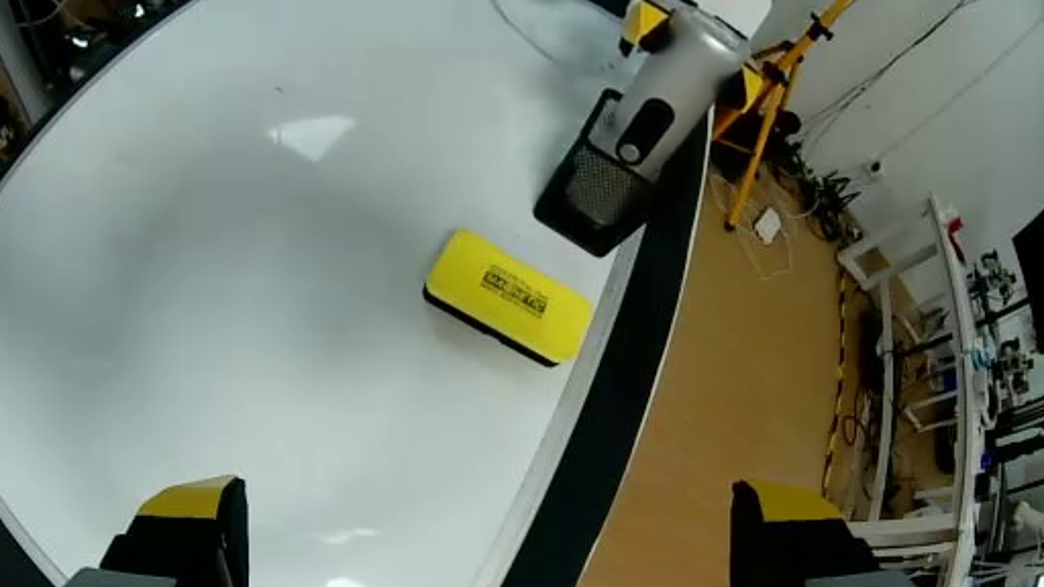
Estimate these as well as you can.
Sanity check: how long is the eraser at (508, 294) really (cm)?
11.2cm
Tell me the distance between the camera and the probe at (647, 107). Give it in cm.
22.2cm
Estimate depth: the eraser at (508, 294). Give it in cm.
28.1cm
From this vantage point, how far off is the holder at (588, 194) (cm)?
28.8cm
